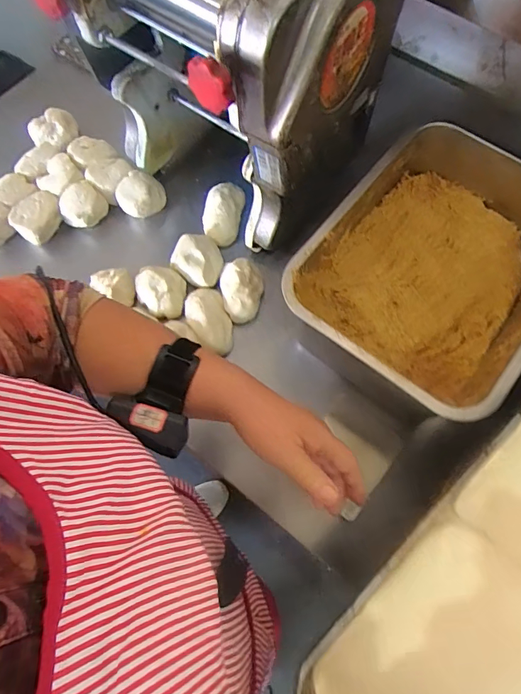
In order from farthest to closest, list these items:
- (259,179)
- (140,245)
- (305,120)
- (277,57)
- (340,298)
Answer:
(140,245), (340,298), (259,179), (305,120), (277,57)

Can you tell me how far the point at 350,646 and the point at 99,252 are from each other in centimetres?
63.0

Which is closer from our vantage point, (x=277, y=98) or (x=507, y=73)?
(x=277, y=98)

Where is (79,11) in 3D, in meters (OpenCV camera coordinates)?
(-0.182, -0.337, 0.438)

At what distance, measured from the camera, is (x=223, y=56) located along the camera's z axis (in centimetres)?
36.8

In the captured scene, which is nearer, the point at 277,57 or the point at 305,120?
the point at 277,57

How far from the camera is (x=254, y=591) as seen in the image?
0.455 meters

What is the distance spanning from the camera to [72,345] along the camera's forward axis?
0.371 m

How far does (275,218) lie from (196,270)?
133 millimetres

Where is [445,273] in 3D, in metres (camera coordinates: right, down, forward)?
(0.252, -0.100, 0.594)

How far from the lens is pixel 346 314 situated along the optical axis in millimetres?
568

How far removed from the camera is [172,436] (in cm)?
36.2

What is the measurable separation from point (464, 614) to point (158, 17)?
611 millimetres

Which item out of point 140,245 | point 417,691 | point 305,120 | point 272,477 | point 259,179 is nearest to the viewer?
point 417,691

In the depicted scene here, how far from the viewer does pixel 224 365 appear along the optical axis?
1.267 ft

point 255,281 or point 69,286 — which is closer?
point 69,286

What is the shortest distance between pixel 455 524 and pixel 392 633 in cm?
10.1

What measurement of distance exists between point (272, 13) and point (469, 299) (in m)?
0.413

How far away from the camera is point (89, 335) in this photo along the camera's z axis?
0.370 metres

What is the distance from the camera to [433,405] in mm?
438

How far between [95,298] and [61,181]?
0.371m

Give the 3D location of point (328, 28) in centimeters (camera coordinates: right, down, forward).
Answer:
(5.9, -27.6, 37.7)

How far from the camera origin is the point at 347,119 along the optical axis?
22.26 inches
